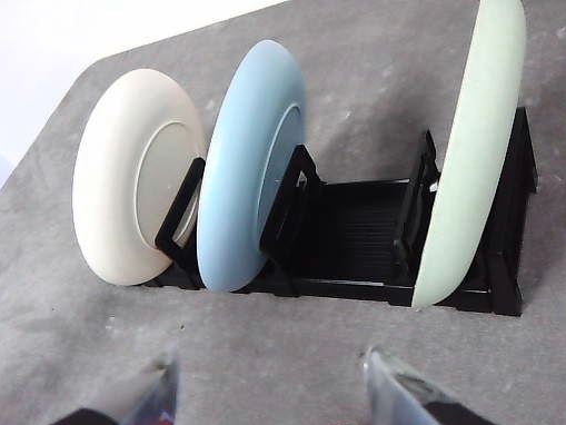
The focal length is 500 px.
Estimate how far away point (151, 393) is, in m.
0.104
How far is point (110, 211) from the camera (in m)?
0.423
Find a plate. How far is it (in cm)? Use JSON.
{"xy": [259, 128], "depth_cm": 32.6}
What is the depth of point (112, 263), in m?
0.451
